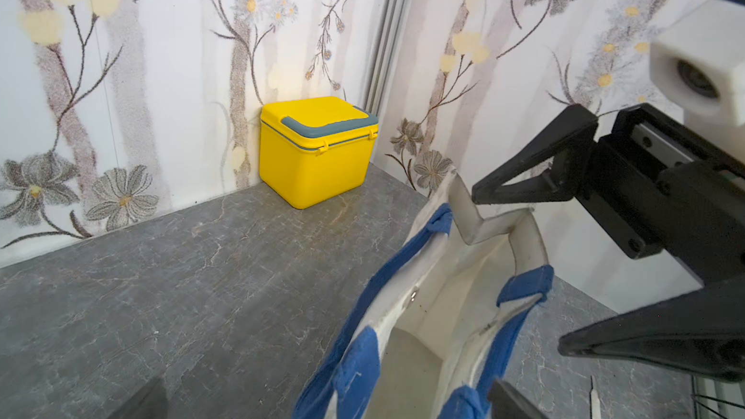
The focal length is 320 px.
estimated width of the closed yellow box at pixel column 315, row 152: 21.4 cm
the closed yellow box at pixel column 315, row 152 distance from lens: 51.8 cm
